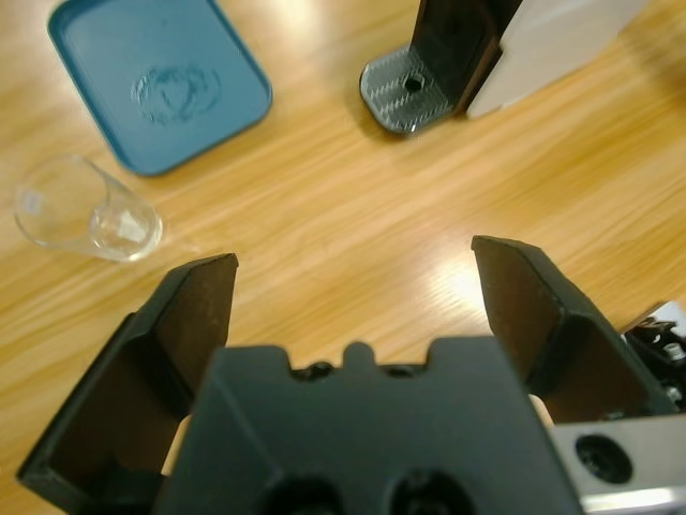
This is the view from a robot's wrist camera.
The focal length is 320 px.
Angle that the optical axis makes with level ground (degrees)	80
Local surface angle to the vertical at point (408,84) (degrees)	87
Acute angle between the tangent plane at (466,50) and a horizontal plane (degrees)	86
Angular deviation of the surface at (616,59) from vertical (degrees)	90
